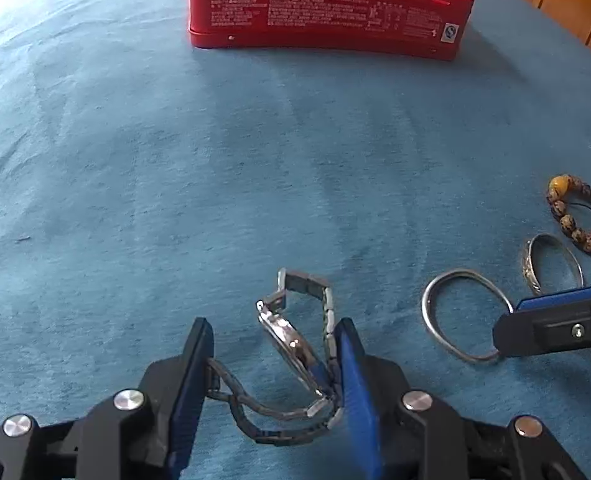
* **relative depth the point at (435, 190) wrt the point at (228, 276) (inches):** 1.8
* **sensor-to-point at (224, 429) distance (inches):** 4.8
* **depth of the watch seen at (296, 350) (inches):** 4.2
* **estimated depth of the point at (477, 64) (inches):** 12.7
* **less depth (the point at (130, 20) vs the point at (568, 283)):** point at (568, 283)
